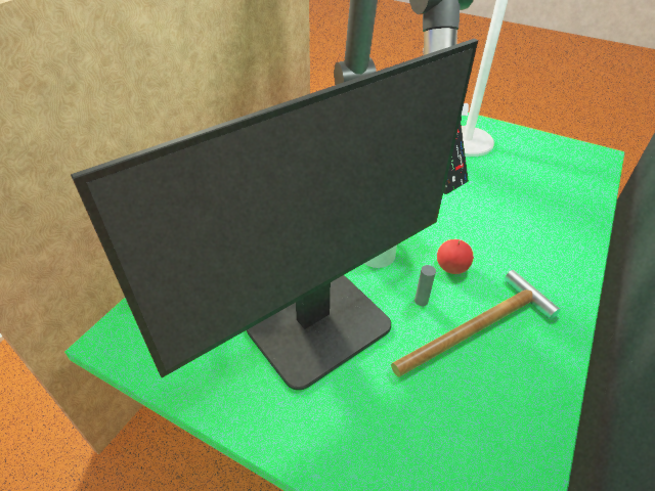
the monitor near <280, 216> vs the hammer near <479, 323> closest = The monitor
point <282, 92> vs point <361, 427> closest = Point <361, 427>
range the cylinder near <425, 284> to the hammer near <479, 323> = 0.11 m
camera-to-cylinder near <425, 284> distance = 0.84 m
